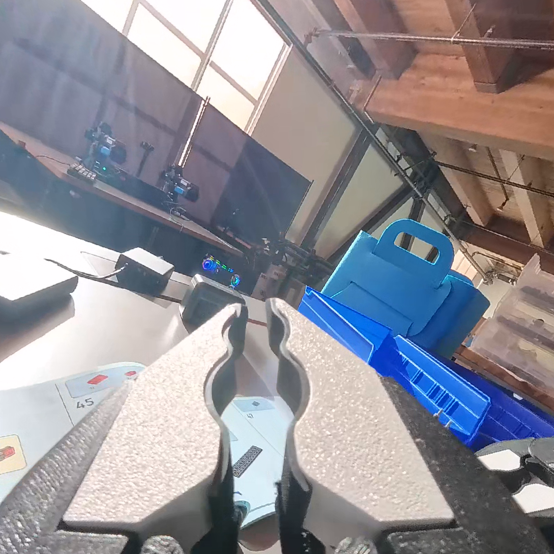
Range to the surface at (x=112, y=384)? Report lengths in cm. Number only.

23.1

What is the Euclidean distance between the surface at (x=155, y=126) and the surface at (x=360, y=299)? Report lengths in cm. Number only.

349.4

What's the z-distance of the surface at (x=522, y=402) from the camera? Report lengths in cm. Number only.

94.4

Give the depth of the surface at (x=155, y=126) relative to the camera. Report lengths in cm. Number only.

383.9

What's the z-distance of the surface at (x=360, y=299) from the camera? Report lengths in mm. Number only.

942

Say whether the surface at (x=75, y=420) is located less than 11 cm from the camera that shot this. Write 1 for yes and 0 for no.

0

